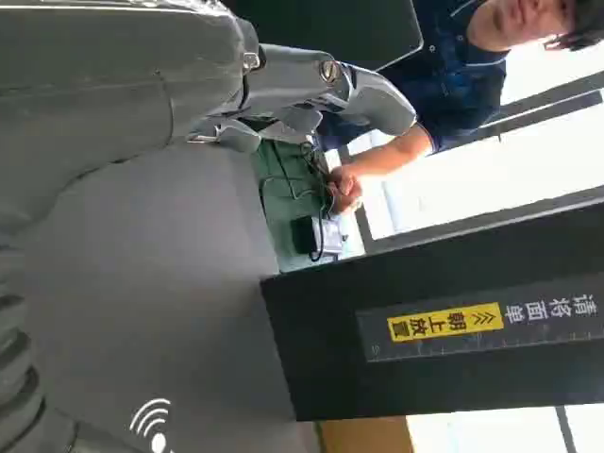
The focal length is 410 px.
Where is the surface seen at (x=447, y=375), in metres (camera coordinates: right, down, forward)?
(0.122, 0.125, 0.334)

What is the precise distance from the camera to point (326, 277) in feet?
1.243

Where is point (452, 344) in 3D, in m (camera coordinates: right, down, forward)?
(0.125, 0.099, 0.332)

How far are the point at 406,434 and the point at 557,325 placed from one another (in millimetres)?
190

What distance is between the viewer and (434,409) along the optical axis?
0.340 meters

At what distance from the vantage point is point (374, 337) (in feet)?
1.183

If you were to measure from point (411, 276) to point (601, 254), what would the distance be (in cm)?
13.9

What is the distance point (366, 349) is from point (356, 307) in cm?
3.9

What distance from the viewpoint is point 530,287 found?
12.00 inches

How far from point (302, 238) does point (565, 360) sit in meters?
0.363

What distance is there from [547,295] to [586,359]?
2.05 inches

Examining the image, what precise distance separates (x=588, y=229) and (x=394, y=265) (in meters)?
0.146

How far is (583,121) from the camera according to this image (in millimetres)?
2565

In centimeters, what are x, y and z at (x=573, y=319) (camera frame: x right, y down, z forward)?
(20.2, 6.9, 29.3)

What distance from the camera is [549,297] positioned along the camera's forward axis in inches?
11.79

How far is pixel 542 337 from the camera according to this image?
0.992 ft

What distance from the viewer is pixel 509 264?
1.020ft

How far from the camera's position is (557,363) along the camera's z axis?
0.979 ft
